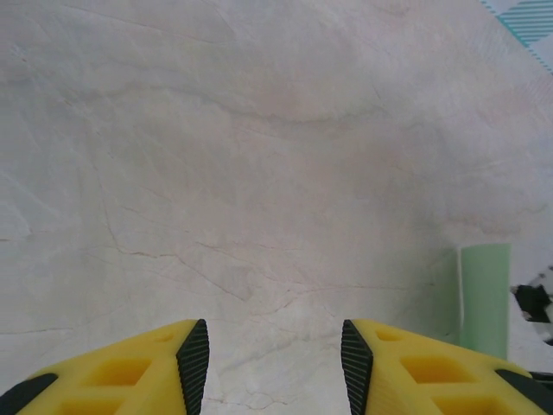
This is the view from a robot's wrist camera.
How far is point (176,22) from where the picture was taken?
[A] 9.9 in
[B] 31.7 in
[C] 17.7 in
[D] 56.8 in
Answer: A
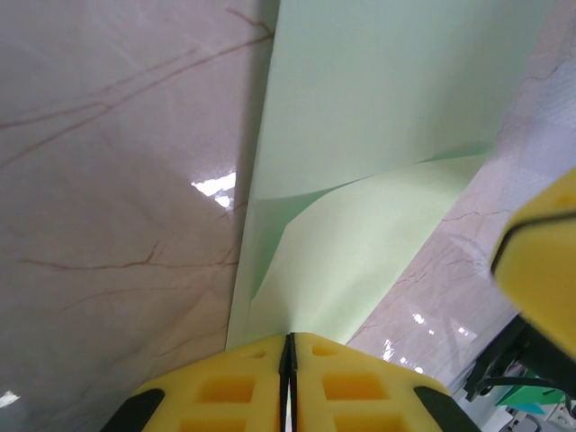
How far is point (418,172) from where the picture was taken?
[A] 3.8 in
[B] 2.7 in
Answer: A
